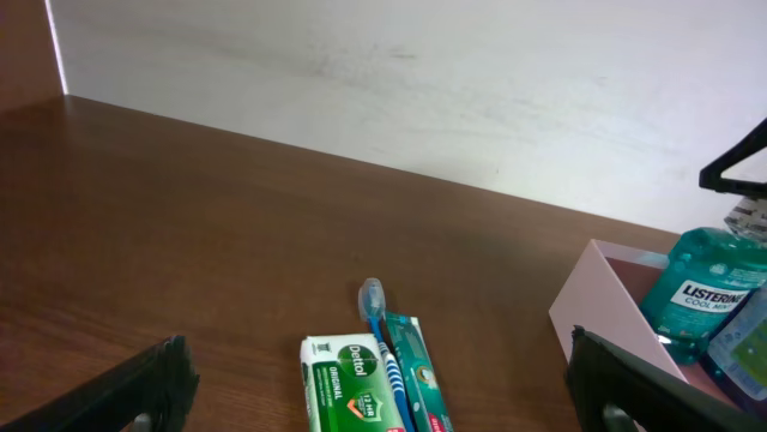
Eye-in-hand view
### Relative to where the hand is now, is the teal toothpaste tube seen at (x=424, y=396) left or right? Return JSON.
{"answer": "right"}

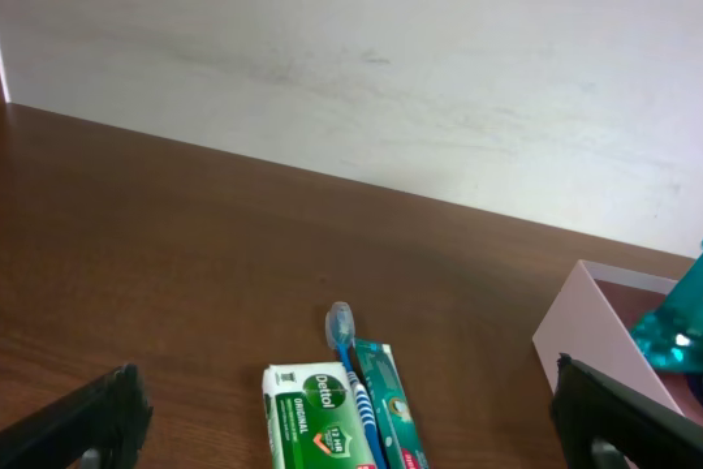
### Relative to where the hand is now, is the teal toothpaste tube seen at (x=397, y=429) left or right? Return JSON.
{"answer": "right"}

